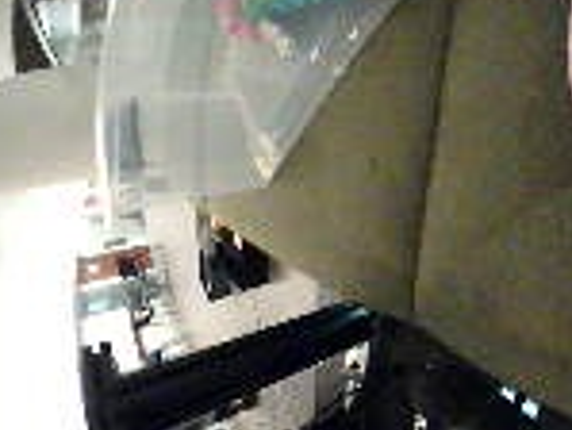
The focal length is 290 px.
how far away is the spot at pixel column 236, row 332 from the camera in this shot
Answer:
89.1 inches
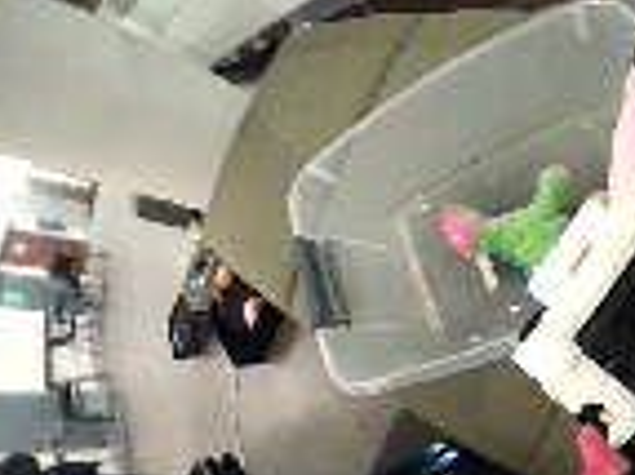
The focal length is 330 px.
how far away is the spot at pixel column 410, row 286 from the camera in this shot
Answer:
20.1 inches
